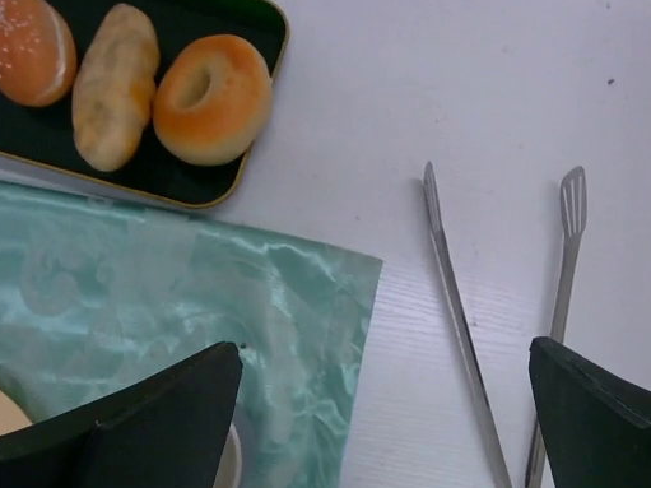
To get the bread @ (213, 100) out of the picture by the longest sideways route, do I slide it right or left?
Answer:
Right.
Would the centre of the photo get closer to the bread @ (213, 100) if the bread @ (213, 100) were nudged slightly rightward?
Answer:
Yes.
